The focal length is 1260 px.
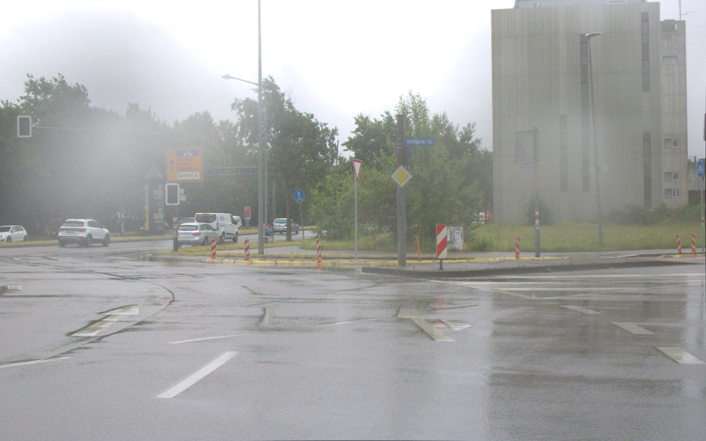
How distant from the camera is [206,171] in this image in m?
55.6

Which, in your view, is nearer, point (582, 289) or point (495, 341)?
point (582, 289)

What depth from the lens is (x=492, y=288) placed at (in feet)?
92.4

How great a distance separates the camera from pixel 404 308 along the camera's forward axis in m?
31.0

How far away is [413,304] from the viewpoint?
92.8 ft

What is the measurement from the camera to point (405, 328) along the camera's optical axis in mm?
30705

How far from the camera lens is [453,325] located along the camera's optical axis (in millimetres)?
28393

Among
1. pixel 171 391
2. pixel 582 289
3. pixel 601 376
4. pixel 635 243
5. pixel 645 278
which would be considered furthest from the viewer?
pixel 635 243

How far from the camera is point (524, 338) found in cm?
2784

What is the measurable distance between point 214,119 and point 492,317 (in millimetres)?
29687

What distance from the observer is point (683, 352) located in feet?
42.7

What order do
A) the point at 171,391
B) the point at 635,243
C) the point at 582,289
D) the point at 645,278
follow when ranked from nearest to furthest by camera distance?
the point at 171,391
the point at 582,289
the point at 645,278
the point at 635,243

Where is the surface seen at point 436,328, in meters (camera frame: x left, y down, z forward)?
(-1.92, 2.51, 28.30)

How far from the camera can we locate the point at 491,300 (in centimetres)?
2811

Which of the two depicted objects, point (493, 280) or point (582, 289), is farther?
point (493, 280)

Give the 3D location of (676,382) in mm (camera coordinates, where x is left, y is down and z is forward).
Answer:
(-2778, 1415, 10756)

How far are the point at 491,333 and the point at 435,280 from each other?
1711mm

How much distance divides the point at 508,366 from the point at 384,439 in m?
20.4

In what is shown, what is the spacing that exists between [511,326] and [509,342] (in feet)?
1.23

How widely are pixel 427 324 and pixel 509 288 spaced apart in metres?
2.00

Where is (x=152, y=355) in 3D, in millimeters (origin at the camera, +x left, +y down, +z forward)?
(1874, 1313, 11905)

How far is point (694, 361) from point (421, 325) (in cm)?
1620

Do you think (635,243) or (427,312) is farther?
(635,243)
